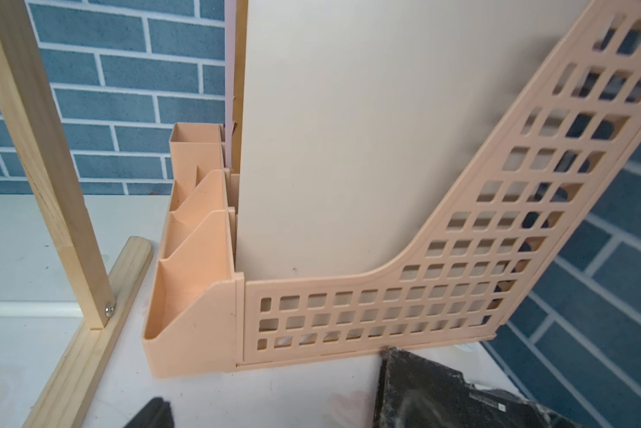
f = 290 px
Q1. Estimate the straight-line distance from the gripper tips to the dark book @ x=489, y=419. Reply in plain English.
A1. Something like 196 mm.

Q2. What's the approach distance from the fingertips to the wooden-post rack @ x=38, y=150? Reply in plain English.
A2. 108 mm.

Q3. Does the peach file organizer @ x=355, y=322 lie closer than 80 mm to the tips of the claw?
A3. no

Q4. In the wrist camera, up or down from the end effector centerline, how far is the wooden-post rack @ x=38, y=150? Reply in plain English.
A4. Just 57 mm up.

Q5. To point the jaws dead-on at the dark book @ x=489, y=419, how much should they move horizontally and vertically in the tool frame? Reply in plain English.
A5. To line the gripper up with the dark book @ x=489, y=419 in its own frame, it should move 147 mm right and 110 mm down.

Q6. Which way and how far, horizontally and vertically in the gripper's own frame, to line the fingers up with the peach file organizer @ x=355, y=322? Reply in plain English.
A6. It's 59 mm right and 73 mm down in the gripper's frame.

